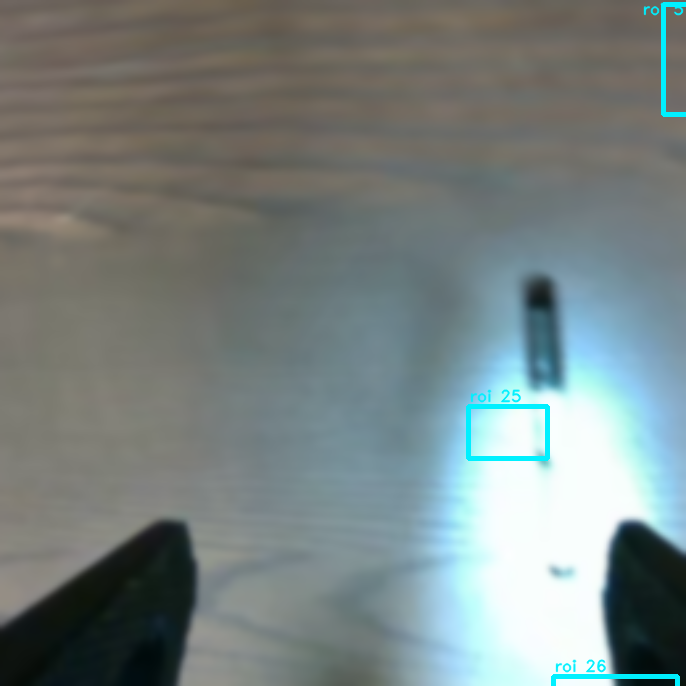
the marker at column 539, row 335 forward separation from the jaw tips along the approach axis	17.9 cm
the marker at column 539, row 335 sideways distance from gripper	6.5 cm to the right
